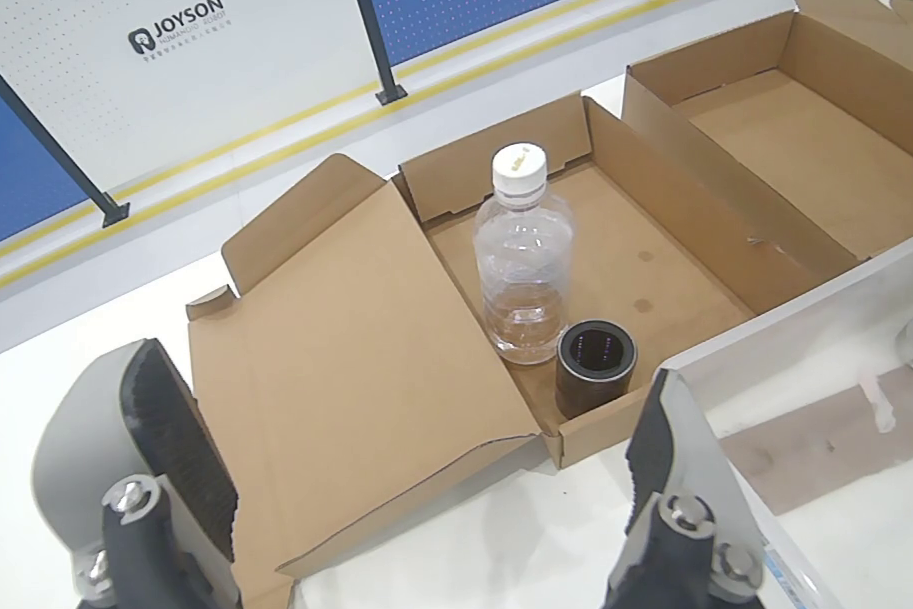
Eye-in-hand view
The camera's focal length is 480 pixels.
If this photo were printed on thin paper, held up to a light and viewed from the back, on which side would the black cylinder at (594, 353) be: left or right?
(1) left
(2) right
(1) left
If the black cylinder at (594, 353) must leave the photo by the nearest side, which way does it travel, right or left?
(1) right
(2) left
(1) right
